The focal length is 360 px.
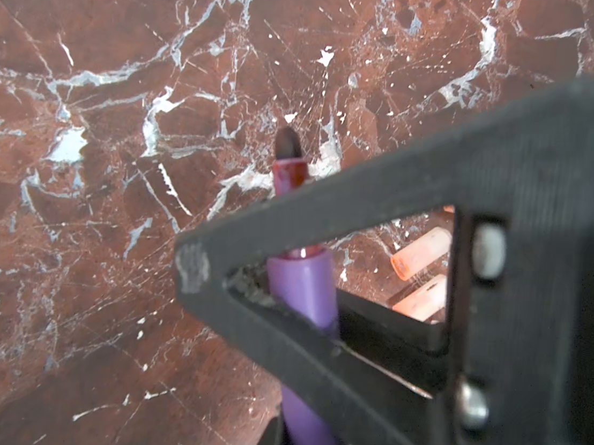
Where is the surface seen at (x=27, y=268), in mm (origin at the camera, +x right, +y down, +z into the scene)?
(-127, 21, 184)

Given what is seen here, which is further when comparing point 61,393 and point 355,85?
point 355,85

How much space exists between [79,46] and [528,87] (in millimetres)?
301

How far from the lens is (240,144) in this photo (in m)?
0.22

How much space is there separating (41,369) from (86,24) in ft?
0.57

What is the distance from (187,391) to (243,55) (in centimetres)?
18.3

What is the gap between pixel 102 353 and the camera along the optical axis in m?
0.18

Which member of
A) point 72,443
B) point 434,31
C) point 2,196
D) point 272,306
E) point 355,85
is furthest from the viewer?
point 434,31

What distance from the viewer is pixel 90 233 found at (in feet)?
0.63

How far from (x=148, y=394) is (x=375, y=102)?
0.20m

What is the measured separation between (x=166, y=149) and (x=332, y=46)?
125 millimetres

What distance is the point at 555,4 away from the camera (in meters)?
0.29

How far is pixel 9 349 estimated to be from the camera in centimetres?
17.4

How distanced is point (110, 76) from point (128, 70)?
0.034 feet

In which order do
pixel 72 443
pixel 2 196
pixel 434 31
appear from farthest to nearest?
pixel 434 31 → pixel 2 196 → pixel 72 443

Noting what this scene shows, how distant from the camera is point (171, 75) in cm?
22.1

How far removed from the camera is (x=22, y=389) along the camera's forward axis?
171 mm

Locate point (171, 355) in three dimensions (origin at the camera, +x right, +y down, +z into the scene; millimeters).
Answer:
(-60, 61, 182)

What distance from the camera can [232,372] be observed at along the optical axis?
0.602 feet

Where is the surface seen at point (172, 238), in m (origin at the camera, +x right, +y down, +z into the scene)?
(-0.064, 0.008, 0.197)

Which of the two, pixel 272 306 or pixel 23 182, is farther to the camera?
pixel 23 182

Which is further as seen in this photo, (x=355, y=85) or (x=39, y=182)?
(x=355, y=85)

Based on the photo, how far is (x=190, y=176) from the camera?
20.7cm
